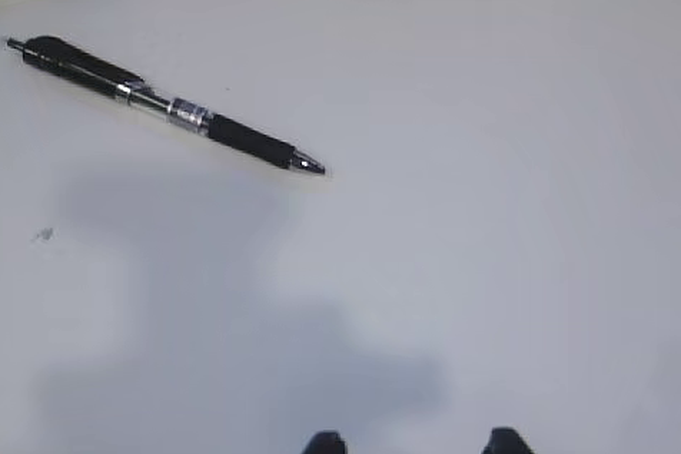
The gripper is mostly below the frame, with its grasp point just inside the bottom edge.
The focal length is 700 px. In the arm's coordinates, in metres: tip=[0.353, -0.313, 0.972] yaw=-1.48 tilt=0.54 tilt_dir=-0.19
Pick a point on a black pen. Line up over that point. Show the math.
Black pen: at (45, 52)
Where the gripper would land: (333, 400)
Gap right in the image: about -0.124 m
Gap up in the image: about 0.152 m
Image right, in the arm's axes = (cos(yaw), sin(yaw)) = (cos(-1.48), sin(-1.48)) = (0.091, -0.996)
Image up, in the arm's axes = (-sin(yaw), cos(yaw)) = (0.996, 0.091)
Move = gap right * image right + gap up * image up = -0.124 * (0.091, -0.996) + 0.152 * (0.996, 0.091) = (0.140, 0.137) m
New position = tip + move = (0.353, -0.313) + (0.140, 0.137) = (0.493, -0.176) m
Distance to move = sqrt(0.140^2 + 0.137^2) = 0.196 m
Lined up already (within 0.02 m)? 0.196 >= 0.02, so no
